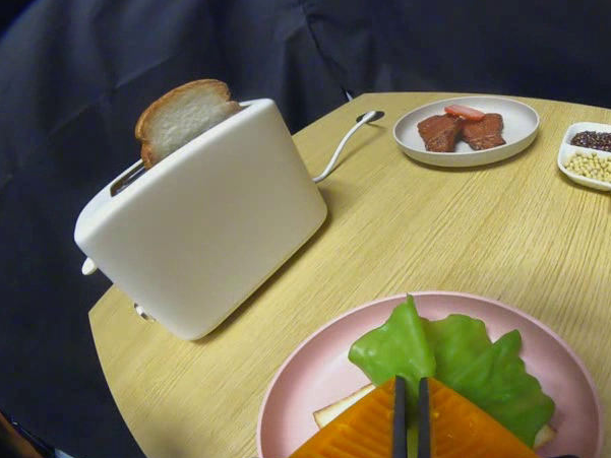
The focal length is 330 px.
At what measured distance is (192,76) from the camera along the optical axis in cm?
84.1

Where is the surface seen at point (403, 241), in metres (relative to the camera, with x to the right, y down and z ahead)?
(0.097, 0.014, 0.325)

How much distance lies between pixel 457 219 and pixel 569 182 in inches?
5.47

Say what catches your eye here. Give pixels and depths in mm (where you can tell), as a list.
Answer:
- bread slice [339,405]
- white toaster [211,224]: 285 mm
- leafy greens [466,362]: 137 mm
- pink plate [302,377]: 219 mm

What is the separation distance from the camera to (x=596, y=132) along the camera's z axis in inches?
11.90

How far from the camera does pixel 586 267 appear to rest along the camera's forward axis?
0.197m

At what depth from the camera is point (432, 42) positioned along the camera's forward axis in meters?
0.673

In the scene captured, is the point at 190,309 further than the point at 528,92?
No

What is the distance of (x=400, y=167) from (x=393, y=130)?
0.256ft

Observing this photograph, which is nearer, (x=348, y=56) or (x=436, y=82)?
(x=436, y=82)

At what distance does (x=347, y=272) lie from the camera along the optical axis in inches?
12.87

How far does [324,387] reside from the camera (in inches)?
8.38

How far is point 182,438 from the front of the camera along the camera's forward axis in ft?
0.801

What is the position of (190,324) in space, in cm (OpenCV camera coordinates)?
(-11.6, 9.9, 29.7)

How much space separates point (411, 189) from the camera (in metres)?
0.384

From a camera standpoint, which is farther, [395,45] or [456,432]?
[395,45]

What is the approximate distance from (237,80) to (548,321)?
1061mm

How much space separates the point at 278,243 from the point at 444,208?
180 millimetres
